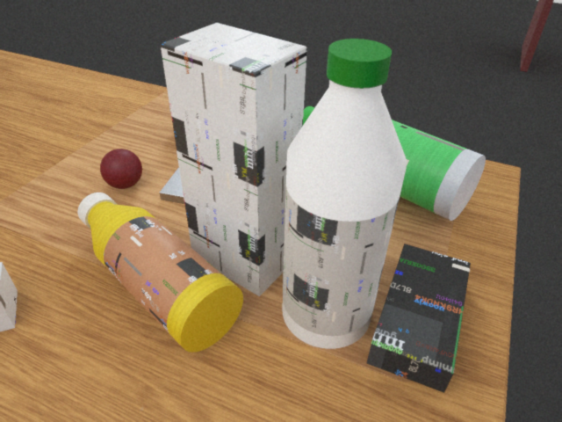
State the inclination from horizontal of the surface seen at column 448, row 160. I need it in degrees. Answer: Approx. 27°.
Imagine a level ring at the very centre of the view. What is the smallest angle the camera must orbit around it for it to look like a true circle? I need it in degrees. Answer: Approx. 50°.
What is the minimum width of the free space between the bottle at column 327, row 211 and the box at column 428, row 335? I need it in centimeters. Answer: Approx. 0.6 cm.
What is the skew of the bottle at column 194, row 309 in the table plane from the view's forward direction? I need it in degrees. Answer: Approx. 46°.
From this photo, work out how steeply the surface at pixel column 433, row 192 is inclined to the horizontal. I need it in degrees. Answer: Approx. 83°.
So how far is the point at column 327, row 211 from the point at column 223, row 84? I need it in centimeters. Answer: Approx. 9.2 cm.
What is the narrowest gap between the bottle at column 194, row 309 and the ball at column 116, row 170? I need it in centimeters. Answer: Approx. 4.0 cm.
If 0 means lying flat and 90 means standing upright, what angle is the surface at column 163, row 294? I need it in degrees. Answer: Approx. 46°.
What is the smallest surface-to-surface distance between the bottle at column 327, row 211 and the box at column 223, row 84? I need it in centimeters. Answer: Approx. 1.5 cm.
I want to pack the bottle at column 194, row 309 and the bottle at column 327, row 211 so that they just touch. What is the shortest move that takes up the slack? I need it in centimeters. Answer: Approx. 2.9 cm.
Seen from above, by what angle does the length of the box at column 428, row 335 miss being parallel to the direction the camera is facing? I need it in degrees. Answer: Approx. 23°.
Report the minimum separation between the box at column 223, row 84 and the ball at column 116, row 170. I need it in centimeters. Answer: Approx. 10.7 cm.
